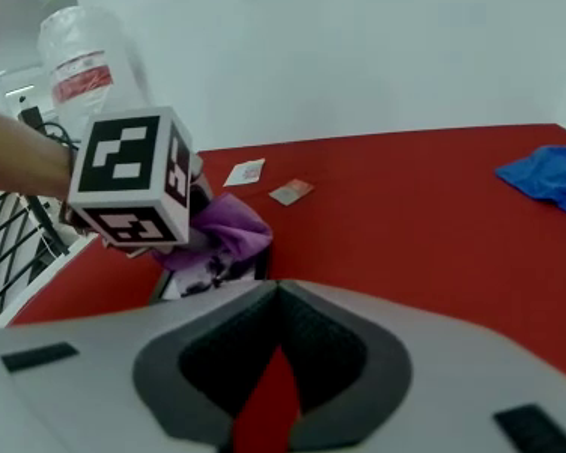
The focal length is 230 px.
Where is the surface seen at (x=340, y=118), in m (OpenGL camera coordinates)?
(0.166, 0.296, -0.574)

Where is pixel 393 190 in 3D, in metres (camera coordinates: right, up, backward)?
(0.195, 0.057, -0.377)

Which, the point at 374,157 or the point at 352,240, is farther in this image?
the point at 374,157

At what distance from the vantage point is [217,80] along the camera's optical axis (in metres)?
0.573

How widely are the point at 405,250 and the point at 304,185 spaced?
232mm

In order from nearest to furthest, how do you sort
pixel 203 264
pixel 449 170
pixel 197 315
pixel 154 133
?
pixel 197 315 < pixel 154 133 < pixel 203 264 < pixel 449 170

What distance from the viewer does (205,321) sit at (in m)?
0.077

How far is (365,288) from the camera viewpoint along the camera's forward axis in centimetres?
25.6

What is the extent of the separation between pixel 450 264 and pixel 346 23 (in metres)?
0.563

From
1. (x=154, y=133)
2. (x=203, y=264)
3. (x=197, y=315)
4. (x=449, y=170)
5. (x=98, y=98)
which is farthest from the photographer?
(x=98, y=98)

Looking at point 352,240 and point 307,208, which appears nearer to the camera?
point 352,240

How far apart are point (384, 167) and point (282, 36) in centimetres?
42.9

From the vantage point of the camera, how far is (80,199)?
106mm

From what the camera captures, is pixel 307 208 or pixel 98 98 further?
pixel 98 98

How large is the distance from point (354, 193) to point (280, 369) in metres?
0.299

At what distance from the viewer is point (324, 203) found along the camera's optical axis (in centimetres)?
39.1

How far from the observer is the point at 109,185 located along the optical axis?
0.361 feet

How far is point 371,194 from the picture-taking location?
0.383 metres

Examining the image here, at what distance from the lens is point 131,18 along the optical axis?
1.540 feet

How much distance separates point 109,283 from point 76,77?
54.7 cm

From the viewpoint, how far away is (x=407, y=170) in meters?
0.412

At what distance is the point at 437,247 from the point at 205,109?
0.718m

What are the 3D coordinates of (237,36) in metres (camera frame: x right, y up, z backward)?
(-0.127, 0.516, -0.477)
